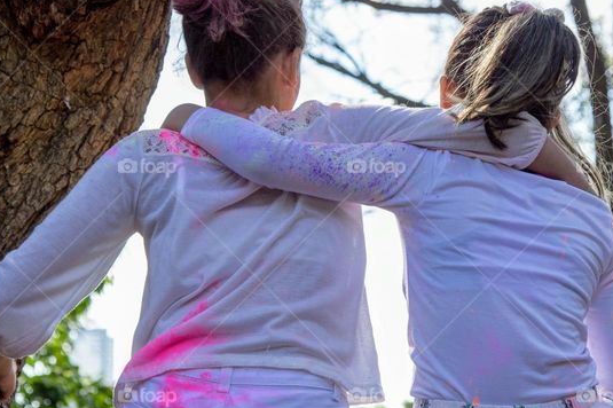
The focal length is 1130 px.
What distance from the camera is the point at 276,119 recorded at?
6.97 ft

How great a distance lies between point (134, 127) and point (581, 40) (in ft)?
4.03

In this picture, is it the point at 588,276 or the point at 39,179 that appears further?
the point at 39,179

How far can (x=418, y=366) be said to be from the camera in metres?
2.04

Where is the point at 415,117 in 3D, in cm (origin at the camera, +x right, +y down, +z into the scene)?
(20, -16, 212)

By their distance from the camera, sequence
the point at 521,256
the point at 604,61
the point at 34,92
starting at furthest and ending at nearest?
the point at 604,61
the point at 34,92
the point at 521,256

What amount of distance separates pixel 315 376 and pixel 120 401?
0.35 m

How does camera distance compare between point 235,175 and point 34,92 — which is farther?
point 34,92

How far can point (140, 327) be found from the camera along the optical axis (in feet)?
6.75

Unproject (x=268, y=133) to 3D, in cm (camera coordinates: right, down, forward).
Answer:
(-7, -13, 203)

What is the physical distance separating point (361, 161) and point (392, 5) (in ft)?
14.3

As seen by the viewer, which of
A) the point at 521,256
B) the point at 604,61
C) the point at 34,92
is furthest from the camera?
the point at 604,61

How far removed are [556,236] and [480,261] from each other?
0.16 meters

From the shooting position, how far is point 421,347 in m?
2.03

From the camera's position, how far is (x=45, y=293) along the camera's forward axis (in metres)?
2.02

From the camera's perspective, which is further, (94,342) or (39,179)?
(94,342)

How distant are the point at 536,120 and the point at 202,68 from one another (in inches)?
25.2

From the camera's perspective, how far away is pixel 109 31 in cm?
274

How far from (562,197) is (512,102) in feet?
0.67

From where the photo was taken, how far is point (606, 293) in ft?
7.02

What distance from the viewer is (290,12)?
84.5 inches

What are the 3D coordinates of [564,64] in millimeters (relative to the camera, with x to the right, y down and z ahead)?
(489, -264, 2125)

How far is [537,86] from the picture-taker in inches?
82.6
